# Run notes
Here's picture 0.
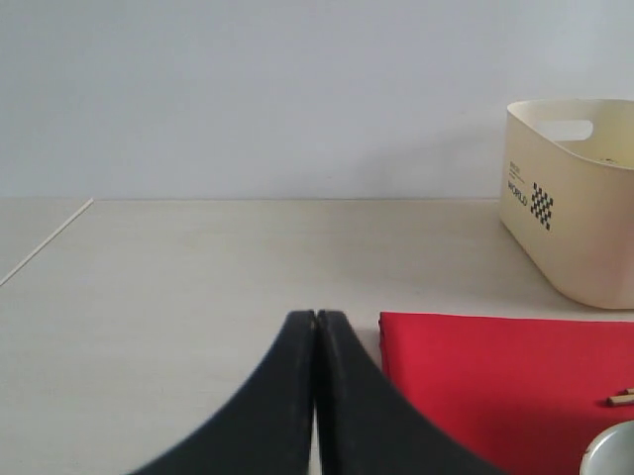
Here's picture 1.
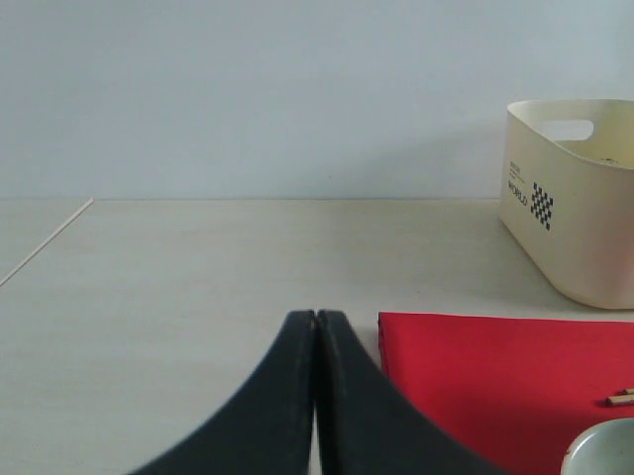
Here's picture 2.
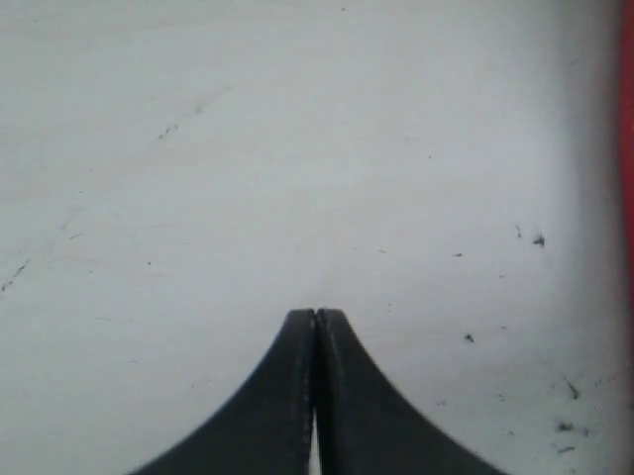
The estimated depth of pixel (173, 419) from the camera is 27.1 cm.
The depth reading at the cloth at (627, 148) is 30.0 cm.
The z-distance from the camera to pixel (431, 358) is 28.4 cm.
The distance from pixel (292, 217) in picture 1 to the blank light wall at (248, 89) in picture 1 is 17.8 cm.
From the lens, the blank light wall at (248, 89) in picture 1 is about 64.1 cm away.
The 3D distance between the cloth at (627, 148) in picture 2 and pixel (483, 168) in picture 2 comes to 8.7 cm.
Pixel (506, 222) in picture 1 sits 59.4 cm from the camera.
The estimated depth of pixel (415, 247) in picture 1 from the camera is 56.6 cm.
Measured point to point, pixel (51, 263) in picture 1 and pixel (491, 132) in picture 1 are 56.4 cm apart.
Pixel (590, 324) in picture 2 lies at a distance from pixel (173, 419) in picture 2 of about 24.6 cm.
